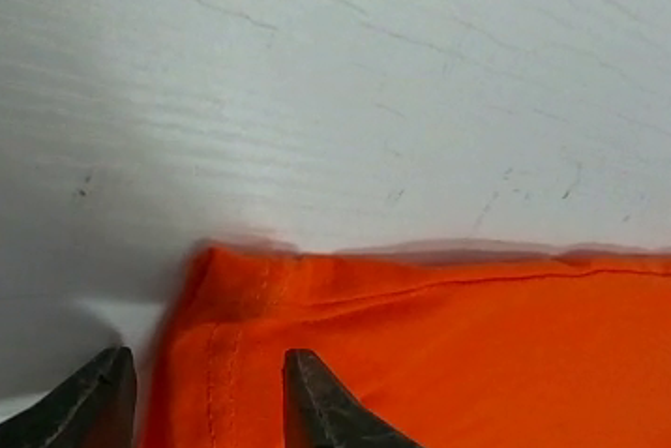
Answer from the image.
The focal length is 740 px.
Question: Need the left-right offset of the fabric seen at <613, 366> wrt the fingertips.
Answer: From here, 16.4 cm right.

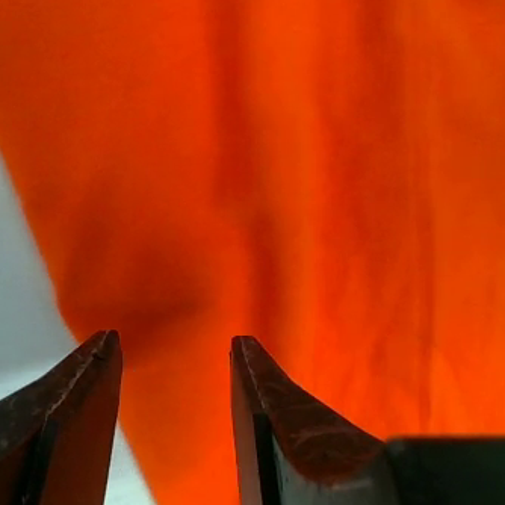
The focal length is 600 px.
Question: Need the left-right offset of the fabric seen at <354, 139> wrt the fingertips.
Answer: From here, 4.9 cm right.

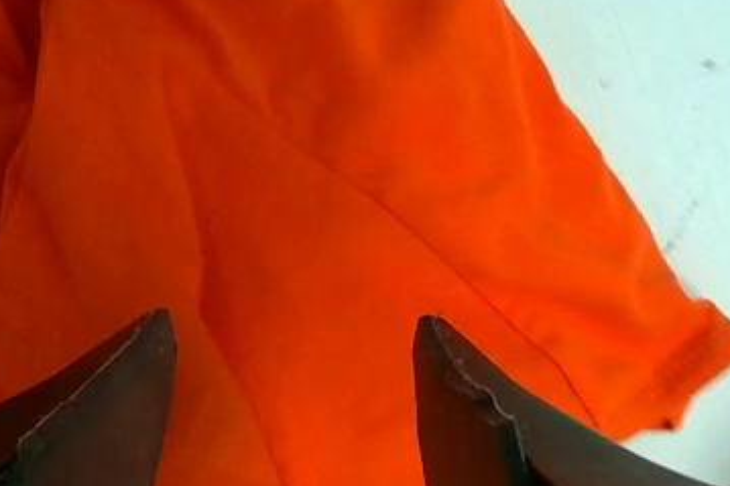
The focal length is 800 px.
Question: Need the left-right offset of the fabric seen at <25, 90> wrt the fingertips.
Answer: From here, 5.6 cm left.

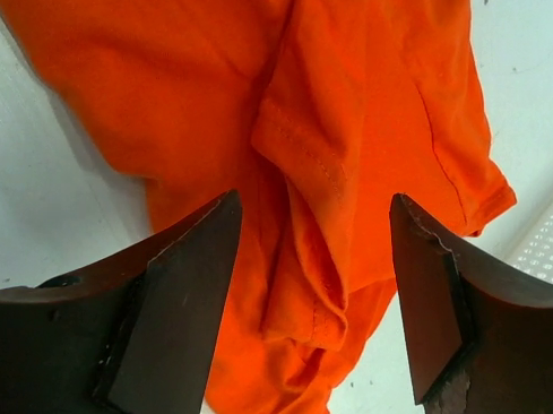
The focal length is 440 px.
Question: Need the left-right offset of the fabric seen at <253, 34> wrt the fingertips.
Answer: From here, 2.3 cm left.

